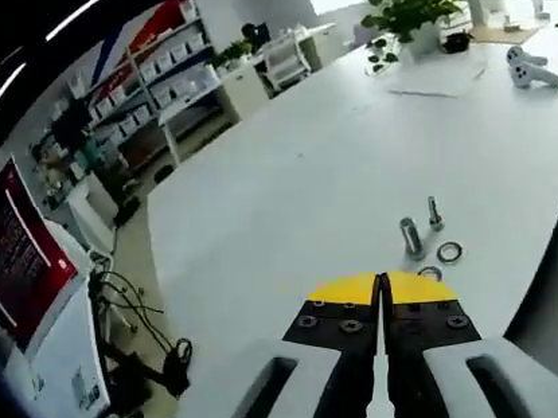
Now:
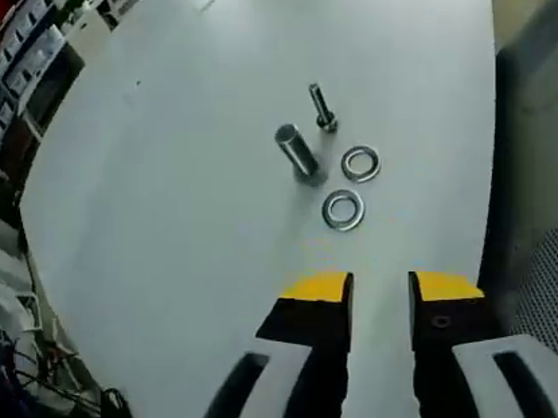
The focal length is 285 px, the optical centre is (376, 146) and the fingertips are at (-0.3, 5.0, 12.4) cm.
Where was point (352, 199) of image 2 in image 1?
[438, 273]
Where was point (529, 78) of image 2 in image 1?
out of view
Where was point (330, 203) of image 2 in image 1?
[422, 273]
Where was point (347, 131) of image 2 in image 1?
[447, 231]
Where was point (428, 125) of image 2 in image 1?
[503, 236]
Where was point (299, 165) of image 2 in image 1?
[410, 245]
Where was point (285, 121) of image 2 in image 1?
[406, 215]
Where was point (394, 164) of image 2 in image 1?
[472, 257]
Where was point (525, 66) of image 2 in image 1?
out of view
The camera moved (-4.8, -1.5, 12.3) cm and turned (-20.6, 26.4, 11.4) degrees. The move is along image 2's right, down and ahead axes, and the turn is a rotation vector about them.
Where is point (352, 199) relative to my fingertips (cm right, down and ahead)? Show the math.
Match in image 1: (438, 273)
Lens distortion: too large to triangulate
Estimated depth ≈ 24.4 cm
Right of the camera ≈ -2.2 cm
Down from the camera ≈ 4.6 cm
From the fingertips = (right, down, depth) - fingertips = (-2.2, 4.6, 24.4) - (-0.3, 5.0, 12.4) = (-1.9, -0.4, 12.0) cm
Is that point where the fingertips would close? no
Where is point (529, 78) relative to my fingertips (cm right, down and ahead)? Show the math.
Match in image 1: out of view, so can't triangulate
Estimated depth ≈ 27.1 cm
Right of the camera ≈ 16.5 cm
Down from the camera ≈ -7.3 cm
From the fingertips = (right, down, depth) - fingertips = (16.5, -7.3, 27.1) - (-0.3, 5.0, 12.4) = (16.8, -12.3, 14.7) cm
Is that point where the fingertips would close? no
